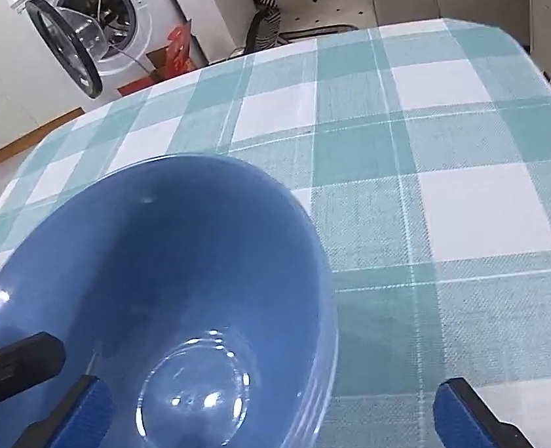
Estimate how far from the lens the spot at 118,6 is. 126.5 centimetres
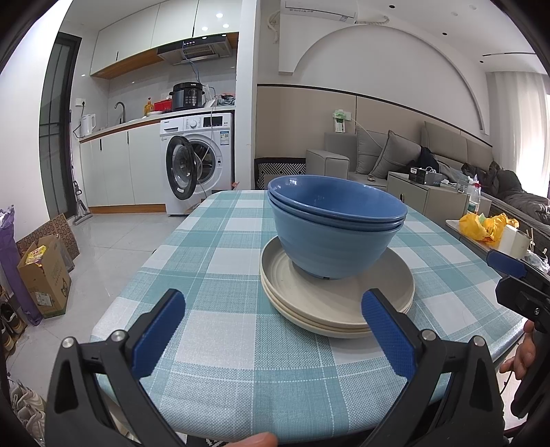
Estimate how far from the lens the spot at 175,220 is. 164.5 centimetres
